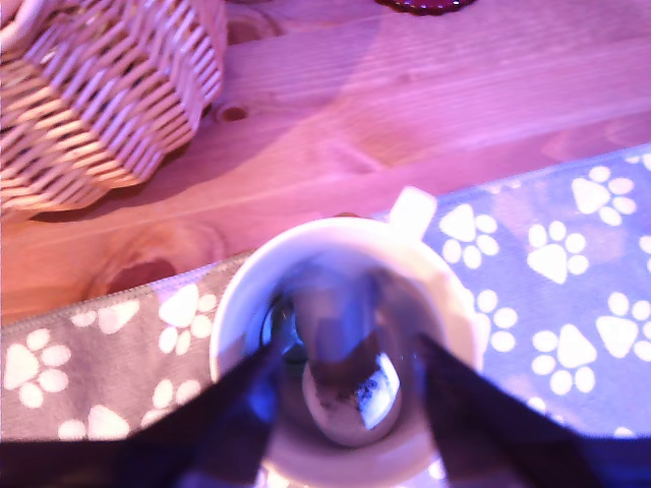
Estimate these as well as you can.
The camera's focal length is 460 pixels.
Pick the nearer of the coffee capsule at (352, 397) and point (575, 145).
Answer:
The coffee capsule at (352, 397).
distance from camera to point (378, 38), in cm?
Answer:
Roughly 26.6 cm.
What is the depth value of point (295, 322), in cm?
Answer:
Roughly 17.4 cm.
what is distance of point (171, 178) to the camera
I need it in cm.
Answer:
Roughly 23.8 cm.
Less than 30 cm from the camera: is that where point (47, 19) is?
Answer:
Yes.
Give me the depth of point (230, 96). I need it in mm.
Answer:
Roughly 253 mm.
